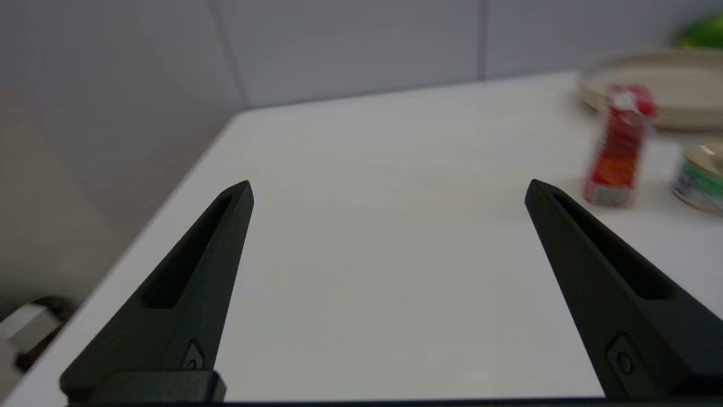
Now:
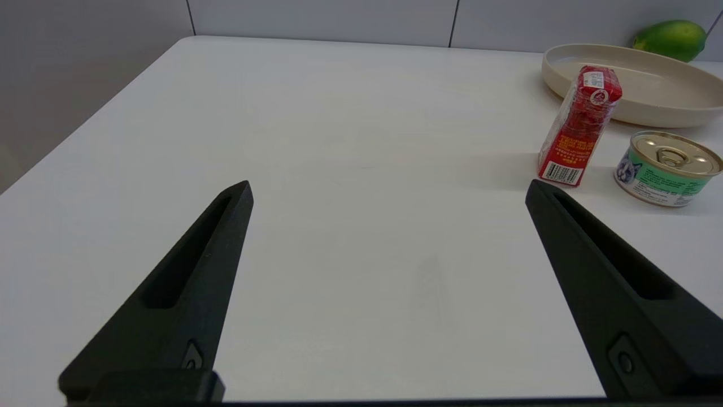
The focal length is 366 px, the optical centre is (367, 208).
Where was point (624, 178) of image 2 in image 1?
[685, 193]
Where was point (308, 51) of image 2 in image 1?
[347, 107]
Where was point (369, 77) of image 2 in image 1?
[405, 123]
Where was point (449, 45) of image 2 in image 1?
[483, 78]
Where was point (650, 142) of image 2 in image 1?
[708, 151]
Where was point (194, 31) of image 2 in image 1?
[246, 106]
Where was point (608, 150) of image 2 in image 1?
[661, 163]
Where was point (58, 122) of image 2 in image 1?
[143, 199]
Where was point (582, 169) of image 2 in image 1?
[629, 189]
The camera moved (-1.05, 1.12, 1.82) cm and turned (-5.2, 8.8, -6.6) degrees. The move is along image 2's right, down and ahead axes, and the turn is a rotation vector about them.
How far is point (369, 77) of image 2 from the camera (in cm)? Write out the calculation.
Match in image 1: (405, 123)
Lens distortion: small
Corrected for the turn = (405, 123) rotated by (5.2, -8.8, 6.6) degrees = (361, 90)
Disparity in y = 90 - 77 = 13 px
Pixels from centre = 90 - 208 = -118 px
Depth = (focal length * move down - pixels from centre * move ahead) / disparity = (366 * 1.12 - (-118) * 1.82) / 13 = (409.92 - (-214.76)) / 13 = 624.68 / 13 = 48.1 cm
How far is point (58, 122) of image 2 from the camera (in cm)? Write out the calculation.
Match in image 1: (143, 199)
Lens distortion: small
Corrected for the turn = (143, 199) rotated by (5.2, -8.8, 6.6) degrees = (59, 130)
Disparity in y = 130 - 122 = 8 px, too small to triangulate
Estimated depth: about 66.0 cm
